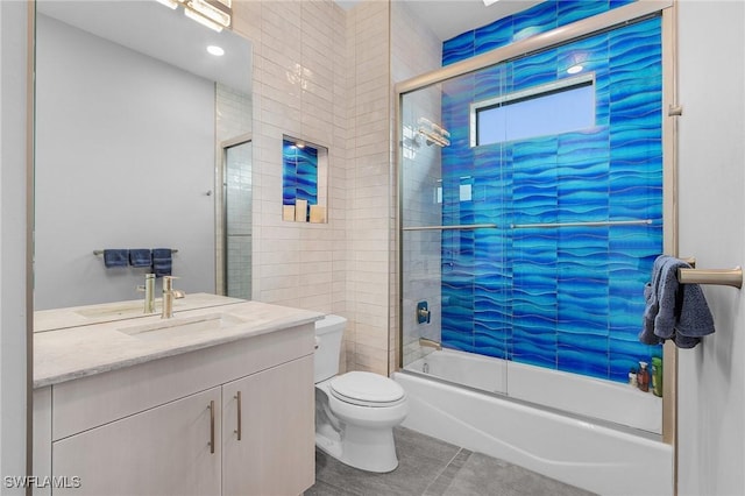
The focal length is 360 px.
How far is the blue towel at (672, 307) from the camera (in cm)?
64.8
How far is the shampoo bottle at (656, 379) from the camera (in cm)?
192.6
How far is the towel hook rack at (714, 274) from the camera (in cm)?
47.9
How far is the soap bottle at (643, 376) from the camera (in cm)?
209.2
